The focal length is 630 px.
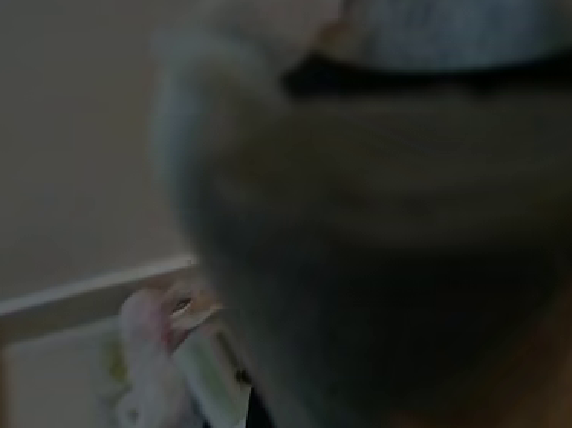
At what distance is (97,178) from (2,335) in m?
0.238

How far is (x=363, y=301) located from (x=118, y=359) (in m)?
0.528

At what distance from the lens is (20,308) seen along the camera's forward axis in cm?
57.1

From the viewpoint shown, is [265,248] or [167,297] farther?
[167,297]

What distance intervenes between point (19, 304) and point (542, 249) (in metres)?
0.557

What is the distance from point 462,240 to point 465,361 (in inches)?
0.73

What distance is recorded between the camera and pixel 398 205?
87mm

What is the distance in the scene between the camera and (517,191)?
8.8 cm

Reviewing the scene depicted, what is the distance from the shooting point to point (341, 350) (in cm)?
9.0

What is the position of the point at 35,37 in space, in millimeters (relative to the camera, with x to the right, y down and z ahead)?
(-134, -95, 343)

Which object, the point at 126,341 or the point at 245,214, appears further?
the point at 126,341

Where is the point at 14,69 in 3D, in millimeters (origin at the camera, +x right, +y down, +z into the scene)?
(-152, -81, 359)

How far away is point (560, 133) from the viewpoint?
9.6 cm

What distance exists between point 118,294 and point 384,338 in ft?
1.710

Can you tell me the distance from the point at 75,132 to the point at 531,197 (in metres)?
0.371

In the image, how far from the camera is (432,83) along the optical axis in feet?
0.331

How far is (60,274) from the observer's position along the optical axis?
554 mm

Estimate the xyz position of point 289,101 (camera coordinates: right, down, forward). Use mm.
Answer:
(1, -17, 96)

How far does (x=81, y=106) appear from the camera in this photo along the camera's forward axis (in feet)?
1.288

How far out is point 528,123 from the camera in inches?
3.77

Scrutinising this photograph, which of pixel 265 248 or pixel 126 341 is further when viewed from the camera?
pixel 126 341
